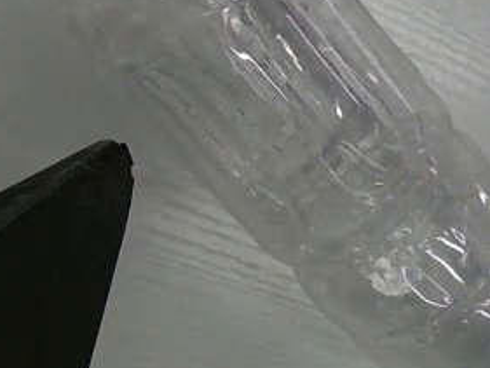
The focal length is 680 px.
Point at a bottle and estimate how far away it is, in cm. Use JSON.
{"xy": [290, 100], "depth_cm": 20.8}
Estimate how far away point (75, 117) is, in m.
0.19
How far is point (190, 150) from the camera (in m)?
0.20
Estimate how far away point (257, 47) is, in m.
0.20
